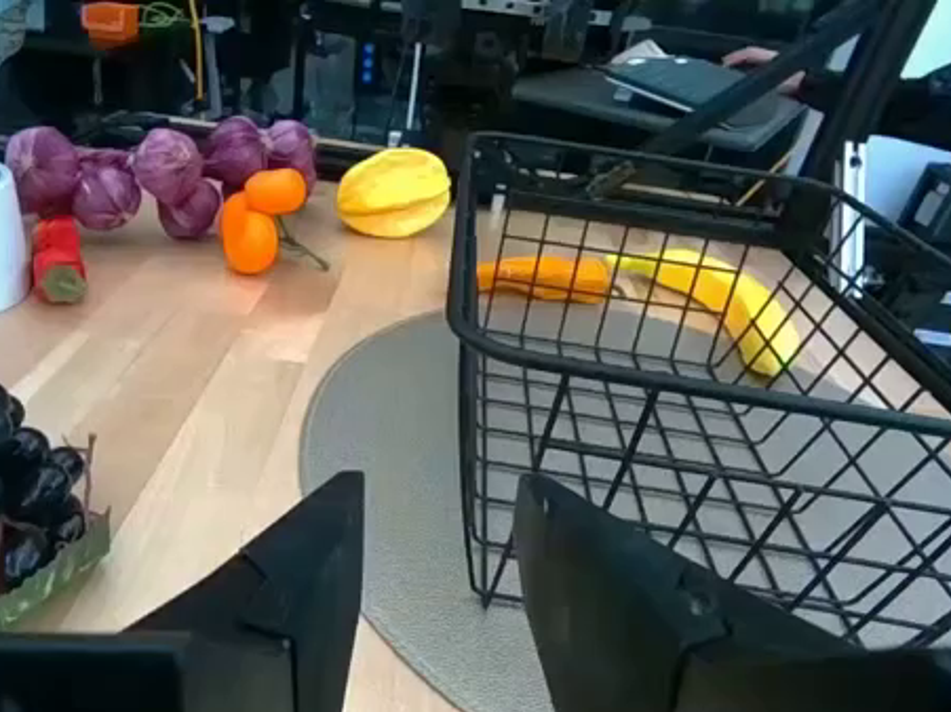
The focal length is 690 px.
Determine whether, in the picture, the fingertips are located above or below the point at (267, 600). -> Above.
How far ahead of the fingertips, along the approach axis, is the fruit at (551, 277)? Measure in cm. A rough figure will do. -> 39 centimeters.
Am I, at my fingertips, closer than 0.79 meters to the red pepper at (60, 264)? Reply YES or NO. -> YES.
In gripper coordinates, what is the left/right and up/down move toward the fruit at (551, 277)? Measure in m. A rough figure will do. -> 0.11 meters right / 0.04 meters down.
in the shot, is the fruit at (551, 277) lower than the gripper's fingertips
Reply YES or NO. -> NO.
